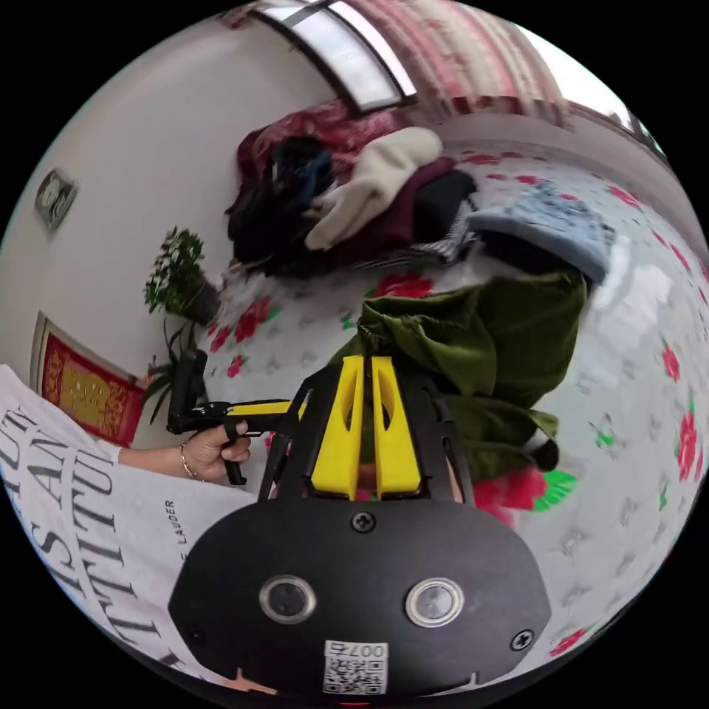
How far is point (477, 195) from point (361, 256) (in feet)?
1.378

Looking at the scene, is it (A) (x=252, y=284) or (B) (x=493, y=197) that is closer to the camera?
(B) (x=493, y=197)

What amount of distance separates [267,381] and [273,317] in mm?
219

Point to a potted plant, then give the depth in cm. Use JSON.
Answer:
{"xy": [181, 288], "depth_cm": 68.0}

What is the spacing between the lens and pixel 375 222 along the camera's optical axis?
1.111ft

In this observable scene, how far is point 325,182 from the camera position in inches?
16.18

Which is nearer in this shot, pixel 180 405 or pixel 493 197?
pixel 180 405

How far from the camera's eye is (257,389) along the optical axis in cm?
46.8

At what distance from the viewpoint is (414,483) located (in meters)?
0.057

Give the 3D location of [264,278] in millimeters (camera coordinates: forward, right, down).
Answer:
(783, -368, -345)

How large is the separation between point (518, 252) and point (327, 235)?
395 mm

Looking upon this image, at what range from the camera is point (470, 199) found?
399 mm

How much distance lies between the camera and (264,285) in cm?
74.3

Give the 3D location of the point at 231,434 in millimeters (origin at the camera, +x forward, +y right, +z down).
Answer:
(218, -148, 90)

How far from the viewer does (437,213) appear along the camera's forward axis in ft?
1.066

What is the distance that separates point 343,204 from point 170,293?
80.0cm

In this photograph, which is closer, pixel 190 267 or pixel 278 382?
pixel 278 382

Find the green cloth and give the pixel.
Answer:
(509, 332)

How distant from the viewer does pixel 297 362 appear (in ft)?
1.469
